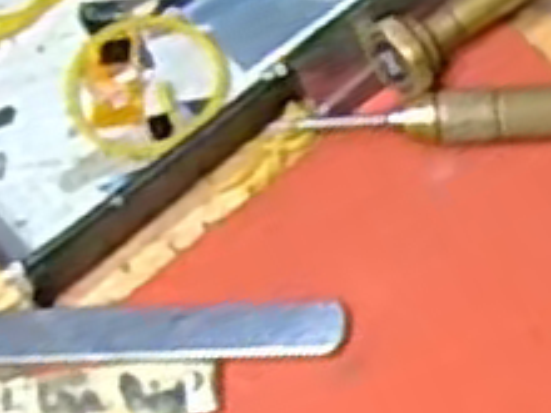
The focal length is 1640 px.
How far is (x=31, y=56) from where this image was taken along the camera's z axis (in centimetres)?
29.6

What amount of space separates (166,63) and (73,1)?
0.072 ft

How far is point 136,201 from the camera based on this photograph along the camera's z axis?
0.285 meters

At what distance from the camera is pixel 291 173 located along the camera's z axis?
0.910 feet

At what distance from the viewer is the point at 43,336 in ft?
0.889

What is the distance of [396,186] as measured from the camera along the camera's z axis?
27.1 centimetres

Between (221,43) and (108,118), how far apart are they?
0.025 meters

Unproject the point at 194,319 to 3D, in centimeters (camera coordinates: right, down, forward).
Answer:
(-1.3, 1.8, 26.7)

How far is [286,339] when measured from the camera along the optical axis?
0.262 meters

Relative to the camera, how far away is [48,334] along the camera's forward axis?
0.271 meters

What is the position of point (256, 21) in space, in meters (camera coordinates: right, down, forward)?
(-0.003, -0.033, 0.297)

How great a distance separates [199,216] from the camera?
0.924 ft

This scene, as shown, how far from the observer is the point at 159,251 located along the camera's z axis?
0.282m

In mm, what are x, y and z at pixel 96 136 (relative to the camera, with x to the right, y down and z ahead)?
(-31, -12, 287)

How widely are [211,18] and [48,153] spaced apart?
1.49 inches
